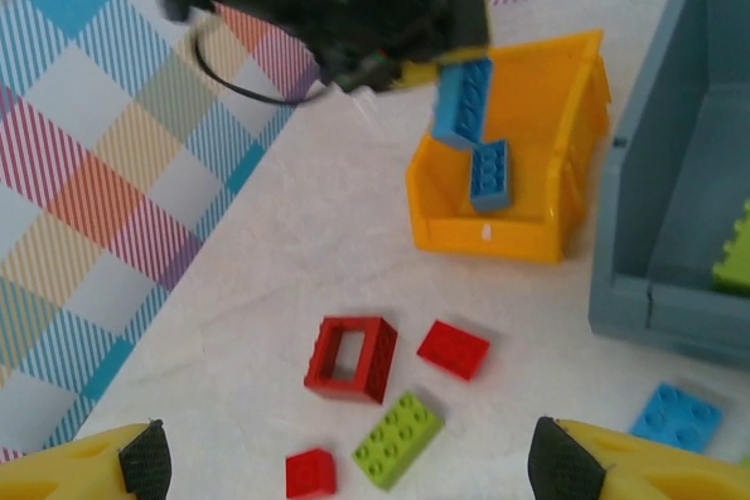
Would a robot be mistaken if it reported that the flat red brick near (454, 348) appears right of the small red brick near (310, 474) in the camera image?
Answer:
No.
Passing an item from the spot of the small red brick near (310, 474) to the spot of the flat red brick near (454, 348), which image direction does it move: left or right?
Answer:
Right.
